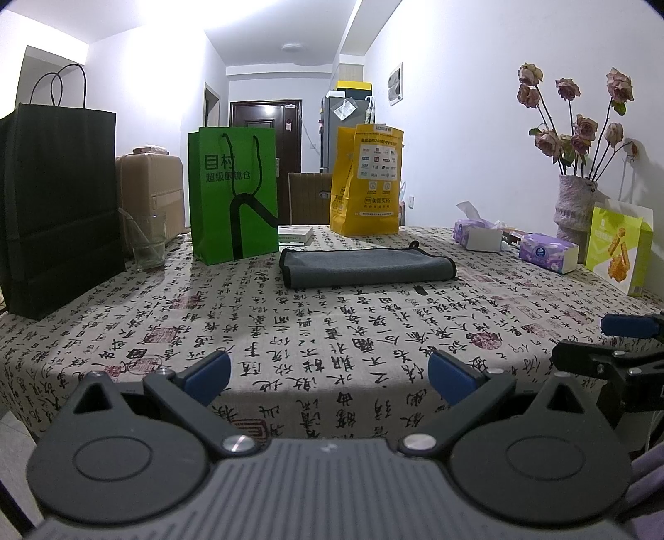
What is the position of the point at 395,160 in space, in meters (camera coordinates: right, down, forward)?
(0.178, -0.318, 0.792)

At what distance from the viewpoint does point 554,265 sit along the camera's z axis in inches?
22.59

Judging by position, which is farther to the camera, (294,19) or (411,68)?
(294,19)

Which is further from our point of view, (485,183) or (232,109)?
(232,109)

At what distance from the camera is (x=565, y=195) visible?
0.653 m

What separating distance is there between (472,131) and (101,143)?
1536mm

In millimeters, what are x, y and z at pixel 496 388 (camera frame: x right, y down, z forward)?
(48, 32, 76)

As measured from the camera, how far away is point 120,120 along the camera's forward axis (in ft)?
6.862

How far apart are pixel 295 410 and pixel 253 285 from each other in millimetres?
265

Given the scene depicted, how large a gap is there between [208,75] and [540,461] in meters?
4.375

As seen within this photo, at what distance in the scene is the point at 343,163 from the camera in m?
0.818

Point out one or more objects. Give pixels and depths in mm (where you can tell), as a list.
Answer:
- grey towel (367, 267): 491 mm
- yellow bag (367, 179): 782 mm
- snack box (621, 245)
- glass (147, 241)
- green bag (233, 195): 571 mm
- black paper bag (58, 208)

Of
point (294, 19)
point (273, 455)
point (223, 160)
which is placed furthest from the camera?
point (294, 19)

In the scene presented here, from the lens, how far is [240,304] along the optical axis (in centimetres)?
40.7

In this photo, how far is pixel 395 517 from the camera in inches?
1.51

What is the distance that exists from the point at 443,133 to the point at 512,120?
657 mm

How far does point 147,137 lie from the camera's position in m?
2.432

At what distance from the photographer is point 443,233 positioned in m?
0.931
